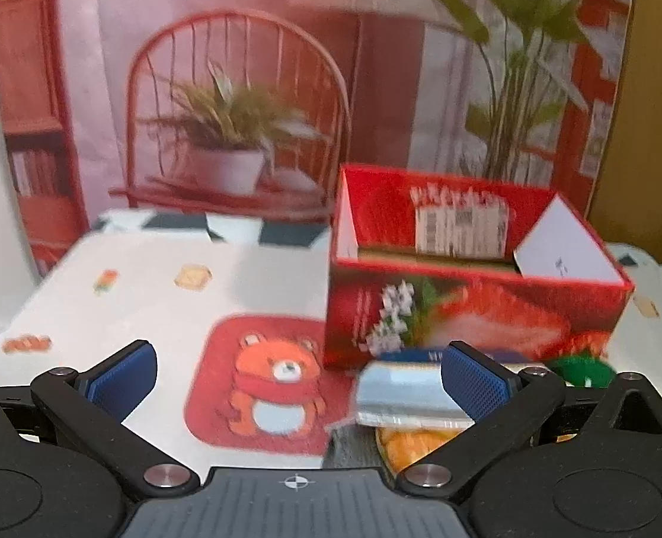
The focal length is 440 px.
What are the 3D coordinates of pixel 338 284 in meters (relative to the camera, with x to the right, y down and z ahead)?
(0.007, 0.013, 0.373)

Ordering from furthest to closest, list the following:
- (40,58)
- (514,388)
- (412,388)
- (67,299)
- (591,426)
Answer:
(40,58) > (67,299) > (412,388) > (514,388) > (591,426)

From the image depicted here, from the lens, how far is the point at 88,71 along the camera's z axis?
0.651m

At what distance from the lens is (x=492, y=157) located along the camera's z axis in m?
0.731

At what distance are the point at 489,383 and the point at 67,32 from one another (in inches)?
33.26

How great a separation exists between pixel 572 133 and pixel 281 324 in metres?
0.619

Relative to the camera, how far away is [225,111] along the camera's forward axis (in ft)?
2.301

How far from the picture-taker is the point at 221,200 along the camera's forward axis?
80.0 cm

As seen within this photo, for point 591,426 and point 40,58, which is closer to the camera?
point 591,426

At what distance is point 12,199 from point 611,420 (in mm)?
1268

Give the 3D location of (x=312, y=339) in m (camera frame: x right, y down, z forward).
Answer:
(-0.019, 0.074, 0.462)

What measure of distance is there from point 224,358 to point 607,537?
41.7 centimetres

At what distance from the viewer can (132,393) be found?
0.379 ft

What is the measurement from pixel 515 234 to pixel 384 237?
7.25 inches

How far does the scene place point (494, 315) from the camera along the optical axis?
14.83 inches

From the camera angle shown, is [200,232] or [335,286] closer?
[335,286]

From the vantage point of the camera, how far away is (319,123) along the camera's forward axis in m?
0.713

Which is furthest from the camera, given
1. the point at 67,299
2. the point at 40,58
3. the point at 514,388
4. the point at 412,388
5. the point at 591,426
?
the point at 40,58

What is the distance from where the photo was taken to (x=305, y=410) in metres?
0.385

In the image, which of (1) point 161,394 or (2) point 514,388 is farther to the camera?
(1) point 161,394

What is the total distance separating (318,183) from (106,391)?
0.701 meters

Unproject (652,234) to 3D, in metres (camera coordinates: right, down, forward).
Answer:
(0.635, -0.052, 0.697)

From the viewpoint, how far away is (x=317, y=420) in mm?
376
